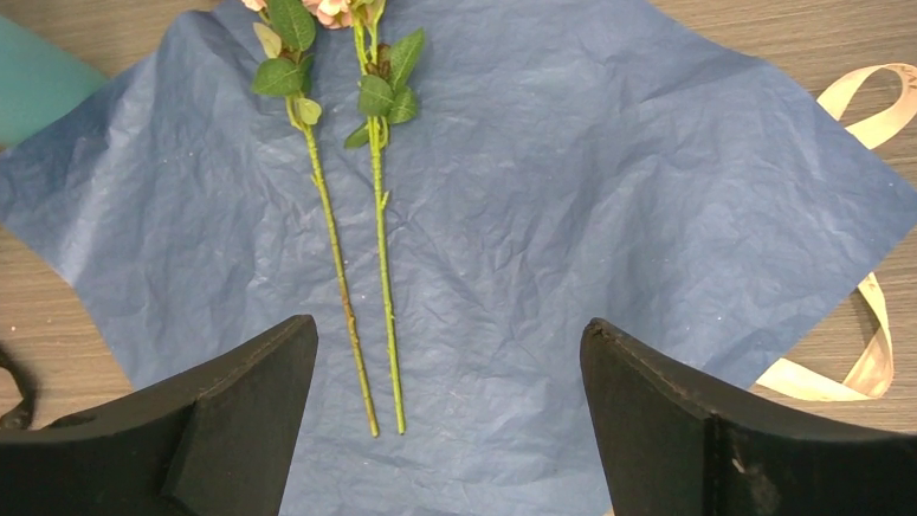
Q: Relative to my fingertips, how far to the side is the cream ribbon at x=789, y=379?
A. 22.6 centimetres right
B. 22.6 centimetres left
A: A.
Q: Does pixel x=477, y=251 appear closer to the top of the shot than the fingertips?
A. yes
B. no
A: A.
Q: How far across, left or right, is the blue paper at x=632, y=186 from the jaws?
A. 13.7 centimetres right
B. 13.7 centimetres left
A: A.
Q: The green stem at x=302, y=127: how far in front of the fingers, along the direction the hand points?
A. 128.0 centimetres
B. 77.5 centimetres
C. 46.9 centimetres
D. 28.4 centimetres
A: D.
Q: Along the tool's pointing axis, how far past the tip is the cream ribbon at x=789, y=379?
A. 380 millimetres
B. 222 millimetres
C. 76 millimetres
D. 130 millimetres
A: C.
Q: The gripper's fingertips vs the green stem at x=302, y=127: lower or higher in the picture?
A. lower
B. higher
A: A.
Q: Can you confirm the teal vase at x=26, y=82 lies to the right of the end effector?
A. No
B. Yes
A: A.
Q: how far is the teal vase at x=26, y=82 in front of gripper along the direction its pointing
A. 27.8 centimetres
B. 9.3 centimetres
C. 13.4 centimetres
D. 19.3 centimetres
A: A.
